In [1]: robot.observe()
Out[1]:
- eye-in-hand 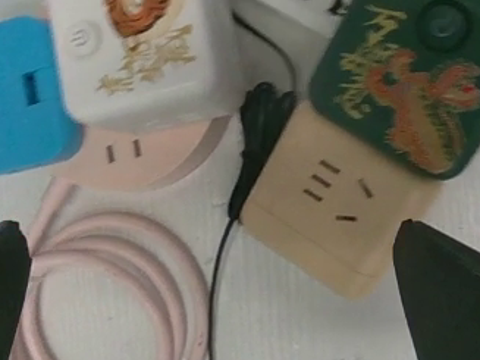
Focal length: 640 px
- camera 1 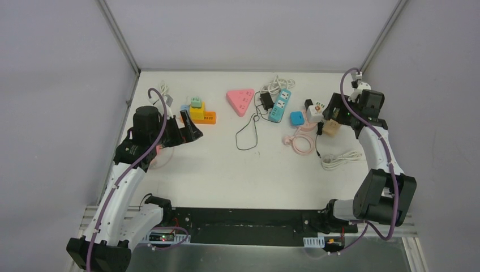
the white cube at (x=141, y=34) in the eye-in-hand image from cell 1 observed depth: 21.3 centimetres
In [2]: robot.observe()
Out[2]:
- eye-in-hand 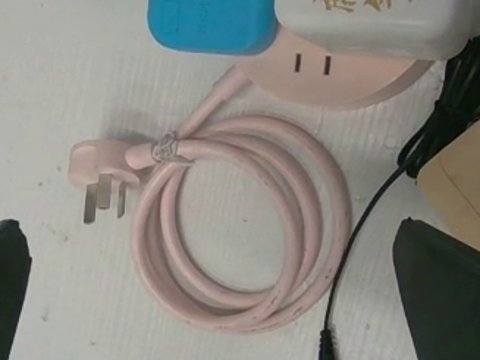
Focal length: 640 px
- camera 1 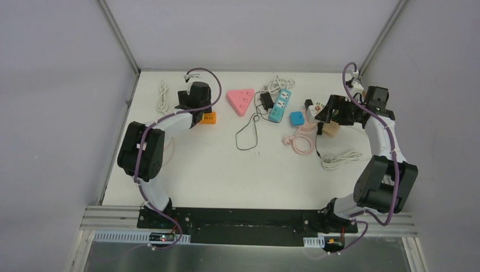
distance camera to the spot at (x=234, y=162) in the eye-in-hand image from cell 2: 29.3 centimetres
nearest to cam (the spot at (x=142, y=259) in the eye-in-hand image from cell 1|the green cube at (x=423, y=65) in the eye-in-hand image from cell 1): the green cube at (x=423, y=65) in the eye-in-hand image from cell 1
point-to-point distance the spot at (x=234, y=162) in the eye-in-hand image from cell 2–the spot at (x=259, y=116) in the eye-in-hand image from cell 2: 2.5 centimetres
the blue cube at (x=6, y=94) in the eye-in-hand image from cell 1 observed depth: 27.0 centimetres
